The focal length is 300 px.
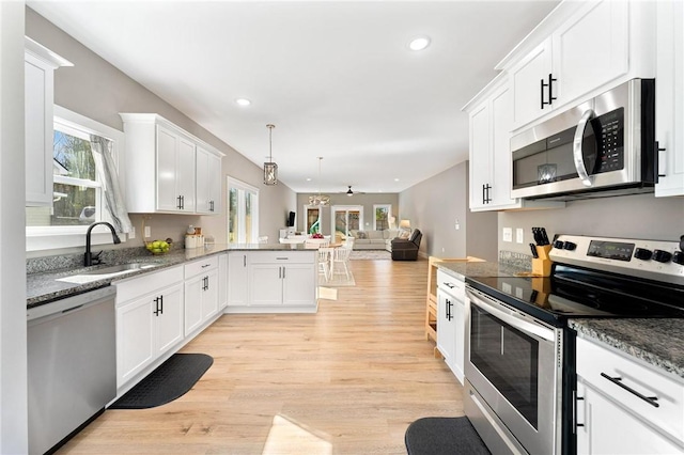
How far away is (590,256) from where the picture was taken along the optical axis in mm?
1699

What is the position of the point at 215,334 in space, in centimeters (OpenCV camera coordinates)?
(-141, 120, 329)

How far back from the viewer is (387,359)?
2707mm

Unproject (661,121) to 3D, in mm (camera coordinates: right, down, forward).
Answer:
(1235, -412, 1144)

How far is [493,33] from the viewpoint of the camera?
2213 mm

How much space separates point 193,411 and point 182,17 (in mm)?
2679

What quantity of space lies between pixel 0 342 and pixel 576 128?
2.54m

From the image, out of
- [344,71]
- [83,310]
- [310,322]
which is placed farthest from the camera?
[310,322]

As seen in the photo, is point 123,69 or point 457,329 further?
point 123,69

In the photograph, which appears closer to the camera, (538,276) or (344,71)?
(538,276)

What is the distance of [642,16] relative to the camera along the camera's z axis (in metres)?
1.20

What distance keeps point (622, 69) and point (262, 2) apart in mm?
1977

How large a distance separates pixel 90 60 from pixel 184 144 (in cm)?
109

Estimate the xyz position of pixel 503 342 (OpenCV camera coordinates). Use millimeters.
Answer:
(818, 580, 1492)

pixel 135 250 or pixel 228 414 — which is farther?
pixel 135 250

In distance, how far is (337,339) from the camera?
317 cm

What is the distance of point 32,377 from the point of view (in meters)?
1.43

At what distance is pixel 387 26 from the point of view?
2.13 metres

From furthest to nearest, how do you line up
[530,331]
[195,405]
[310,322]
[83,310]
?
[310,322], [195,405], [83,310], [530,331]

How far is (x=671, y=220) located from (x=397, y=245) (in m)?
8.12

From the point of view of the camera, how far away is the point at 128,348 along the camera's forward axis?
2.11 meters

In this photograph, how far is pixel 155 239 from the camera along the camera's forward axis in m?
3.39

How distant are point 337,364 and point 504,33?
9.77 ft
